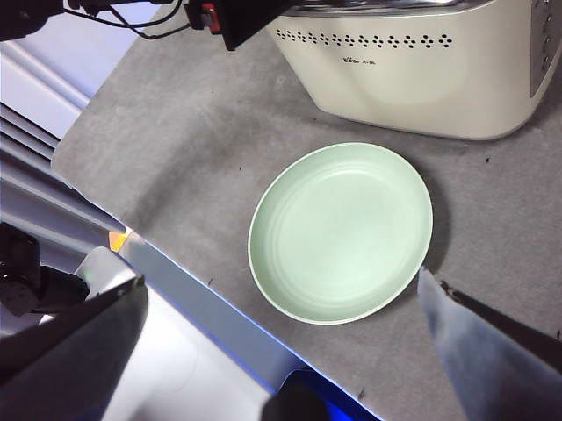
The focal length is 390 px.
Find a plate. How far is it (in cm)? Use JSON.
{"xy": [341, 230], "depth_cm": 41.6}
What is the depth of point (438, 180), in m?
0.395
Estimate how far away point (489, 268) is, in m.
0.340
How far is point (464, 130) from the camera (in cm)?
36.9
